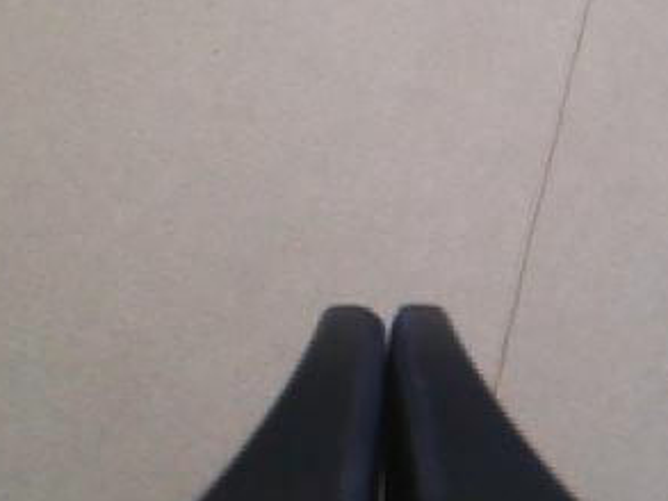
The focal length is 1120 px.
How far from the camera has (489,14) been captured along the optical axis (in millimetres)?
323

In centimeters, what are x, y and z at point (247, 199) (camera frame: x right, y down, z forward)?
(-2.4, -1.4, 31.5)

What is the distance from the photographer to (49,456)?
0.30m

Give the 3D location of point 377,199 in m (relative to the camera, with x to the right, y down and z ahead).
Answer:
(0.012, -0.014, 0.314)

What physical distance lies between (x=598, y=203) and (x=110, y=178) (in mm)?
136

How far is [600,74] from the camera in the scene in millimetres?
318

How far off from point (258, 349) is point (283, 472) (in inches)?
8.65

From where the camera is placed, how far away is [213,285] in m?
0.31

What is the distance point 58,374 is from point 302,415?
0.733 feet

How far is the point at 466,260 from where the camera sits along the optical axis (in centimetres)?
31.0

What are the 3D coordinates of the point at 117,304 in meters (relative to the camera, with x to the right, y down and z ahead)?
(-0.058, 0.014, 0.311)

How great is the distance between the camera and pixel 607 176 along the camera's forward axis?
31.3 centimetres

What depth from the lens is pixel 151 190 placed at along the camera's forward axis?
0.32 metres

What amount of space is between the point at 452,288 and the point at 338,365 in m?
0.21

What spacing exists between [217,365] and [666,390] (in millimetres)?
118

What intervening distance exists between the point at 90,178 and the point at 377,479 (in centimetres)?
23.1

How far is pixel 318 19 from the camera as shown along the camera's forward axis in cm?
32.4

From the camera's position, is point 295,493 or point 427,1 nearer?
point 295,493

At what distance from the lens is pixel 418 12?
324mm
